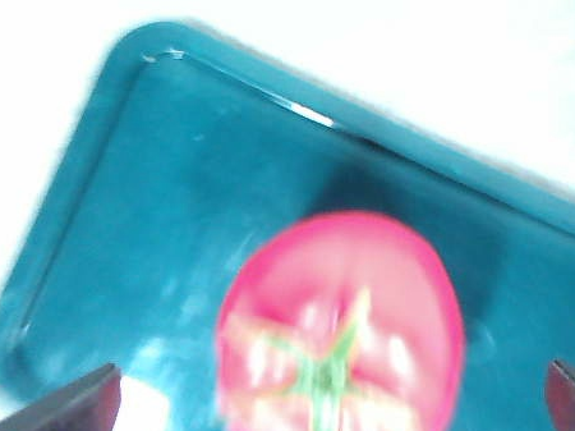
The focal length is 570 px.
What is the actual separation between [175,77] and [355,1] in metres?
0.073

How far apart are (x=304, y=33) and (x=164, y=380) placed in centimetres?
14.1

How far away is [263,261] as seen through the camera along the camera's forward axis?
15.7cm

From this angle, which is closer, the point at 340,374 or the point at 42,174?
the point at 340,374

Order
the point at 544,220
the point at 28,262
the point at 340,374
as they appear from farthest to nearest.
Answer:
the point at 28,262 > the point at 544,220 > the point at 340,374

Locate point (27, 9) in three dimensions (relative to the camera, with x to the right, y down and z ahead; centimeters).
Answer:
(-9.8, -7.7, 23.1)

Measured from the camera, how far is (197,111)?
221 mm

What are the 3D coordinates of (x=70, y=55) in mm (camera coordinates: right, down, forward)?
(-81, -60, 229)

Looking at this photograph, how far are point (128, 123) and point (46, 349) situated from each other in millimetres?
91

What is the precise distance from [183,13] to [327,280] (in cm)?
12.9

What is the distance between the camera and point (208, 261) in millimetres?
220

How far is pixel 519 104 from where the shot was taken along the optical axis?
211mm

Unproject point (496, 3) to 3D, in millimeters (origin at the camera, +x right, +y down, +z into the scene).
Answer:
(77, -78, 212)

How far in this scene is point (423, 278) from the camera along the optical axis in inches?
5.93

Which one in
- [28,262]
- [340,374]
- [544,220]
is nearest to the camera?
[340,374]

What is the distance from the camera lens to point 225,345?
157 mm

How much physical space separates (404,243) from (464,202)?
0.067 metres

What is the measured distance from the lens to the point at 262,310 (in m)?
0.152

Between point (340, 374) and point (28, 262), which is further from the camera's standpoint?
point (28, 262)

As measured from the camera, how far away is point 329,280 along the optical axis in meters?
0.147

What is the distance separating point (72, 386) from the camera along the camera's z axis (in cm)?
11.1

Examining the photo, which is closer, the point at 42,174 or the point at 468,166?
the point at 468,166

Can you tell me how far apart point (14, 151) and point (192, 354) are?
4.05 inches
